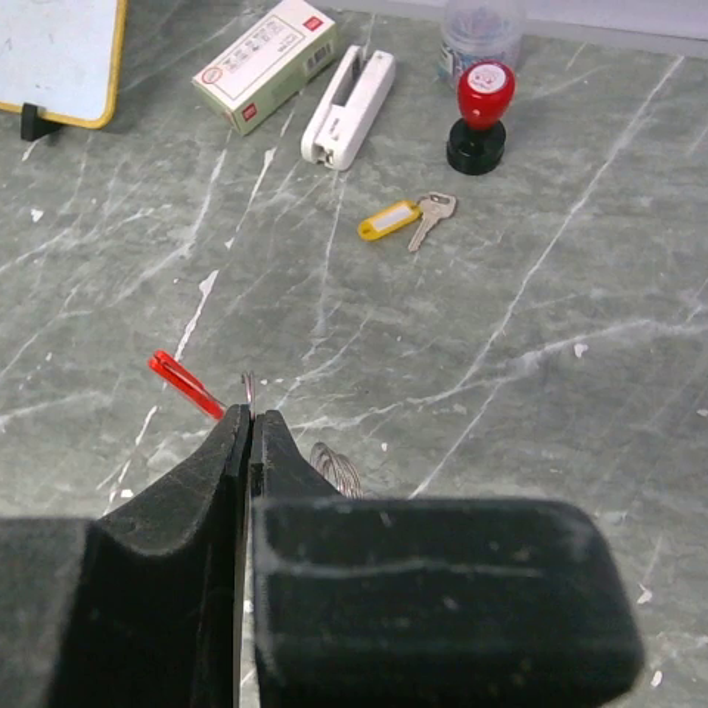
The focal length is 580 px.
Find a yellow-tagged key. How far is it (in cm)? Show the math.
Location: (404, 221)
Edges: (359, 235), (419, 205)
Apparent size = √((419 − 359)² + (235 − 205)²) = 67 px
True size ≈ 4.9 cm
Depth = focal length × true size / apparent size = 580 × 4.9 / 67 = 42.4 cm
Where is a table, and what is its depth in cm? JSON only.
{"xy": [562, 369], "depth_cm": 37.0}
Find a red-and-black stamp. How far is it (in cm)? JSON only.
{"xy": [478, 111], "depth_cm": 37.8}
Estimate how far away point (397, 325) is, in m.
0.402
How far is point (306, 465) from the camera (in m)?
0.102
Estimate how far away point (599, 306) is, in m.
0.380
